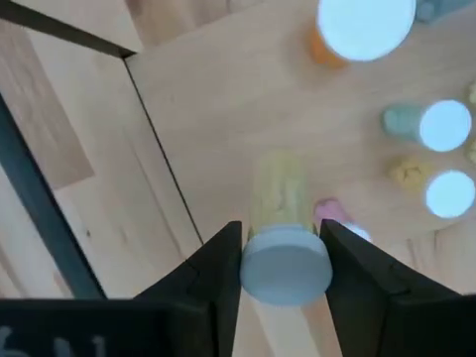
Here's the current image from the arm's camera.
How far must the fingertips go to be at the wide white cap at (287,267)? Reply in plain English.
From the end effector fingertips to the wide white cap at (287,267) it is 2.3 centimeters.
